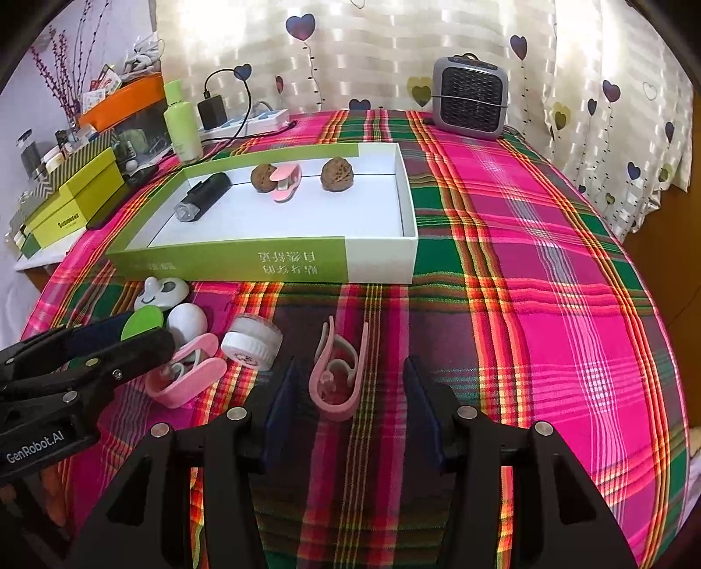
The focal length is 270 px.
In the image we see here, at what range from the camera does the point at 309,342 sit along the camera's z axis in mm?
138

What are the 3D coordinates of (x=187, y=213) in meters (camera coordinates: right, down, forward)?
(-0.154, -0.077, 0.216)

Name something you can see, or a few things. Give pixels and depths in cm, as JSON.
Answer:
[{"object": "box", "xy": [380, 260], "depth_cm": 14.3}, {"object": "pink clip", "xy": [334, 408], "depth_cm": 10.7}, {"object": "white jar", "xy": [252, 344], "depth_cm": 11.6}]

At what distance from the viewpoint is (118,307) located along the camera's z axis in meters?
0.164

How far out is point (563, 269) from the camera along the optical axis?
0.156 metres

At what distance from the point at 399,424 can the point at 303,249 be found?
3.89 inches

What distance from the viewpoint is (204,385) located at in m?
0.120

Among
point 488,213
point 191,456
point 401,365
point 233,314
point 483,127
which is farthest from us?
point 483,127

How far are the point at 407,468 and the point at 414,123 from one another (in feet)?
1.571

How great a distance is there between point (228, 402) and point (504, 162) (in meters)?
0.388

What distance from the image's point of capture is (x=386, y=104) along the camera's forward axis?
1.558ft

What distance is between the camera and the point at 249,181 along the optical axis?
10.17 inches

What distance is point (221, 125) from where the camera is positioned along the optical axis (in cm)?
41.7

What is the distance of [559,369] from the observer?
0.112m

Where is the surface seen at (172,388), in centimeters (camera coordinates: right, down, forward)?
(-8.7, 4.7, 10.6)

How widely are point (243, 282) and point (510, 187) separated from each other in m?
0.272

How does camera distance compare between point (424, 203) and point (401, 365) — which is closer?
point (401, 365)

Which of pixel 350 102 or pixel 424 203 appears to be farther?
pixel 350 102
